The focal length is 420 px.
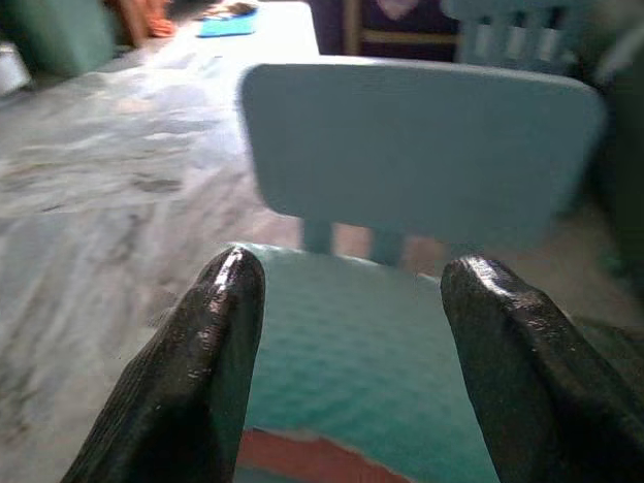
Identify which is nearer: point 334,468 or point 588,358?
point 588,358

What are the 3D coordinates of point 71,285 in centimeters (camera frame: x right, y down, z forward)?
(-65.7, 11.5, 110.1)

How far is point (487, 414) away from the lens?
0.268ft

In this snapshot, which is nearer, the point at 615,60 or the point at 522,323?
the point at 522,323

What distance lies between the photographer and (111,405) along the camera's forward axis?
61mm

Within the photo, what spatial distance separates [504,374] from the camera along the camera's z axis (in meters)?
0.07

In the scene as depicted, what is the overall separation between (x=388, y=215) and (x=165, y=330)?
453mm

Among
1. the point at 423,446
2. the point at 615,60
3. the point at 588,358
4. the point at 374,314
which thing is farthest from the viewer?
the point at 615,60

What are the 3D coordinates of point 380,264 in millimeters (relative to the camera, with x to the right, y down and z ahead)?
(68, 28, 500)

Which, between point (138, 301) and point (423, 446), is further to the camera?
point (138, 301)

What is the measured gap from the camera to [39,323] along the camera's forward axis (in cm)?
101.9

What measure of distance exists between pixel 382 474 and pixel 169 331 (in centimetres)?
39.5

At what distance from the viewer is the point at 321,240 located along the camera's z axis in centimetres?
55.4

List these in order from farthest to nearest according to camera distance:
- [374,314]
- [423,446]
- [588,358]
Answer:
[374,314] → [423,446] → [588,358]

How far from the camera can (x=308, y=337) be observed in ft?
1.35

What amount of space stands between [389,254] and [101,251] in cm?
96.4

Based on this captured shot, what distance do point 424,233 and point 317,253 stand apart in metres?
0.13

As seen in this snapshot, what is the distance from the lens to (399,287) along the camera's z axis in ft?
1.51

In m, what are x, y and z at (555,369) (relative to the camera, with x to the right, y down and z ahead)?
(0.034, 0.019, 0.061)

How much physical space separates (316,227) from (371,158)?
121 millimetres

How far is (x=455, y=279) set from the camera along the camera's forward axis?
9.9cm

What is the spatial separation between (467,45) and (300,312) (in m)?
0.95

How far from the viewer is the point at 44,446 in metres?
0.82
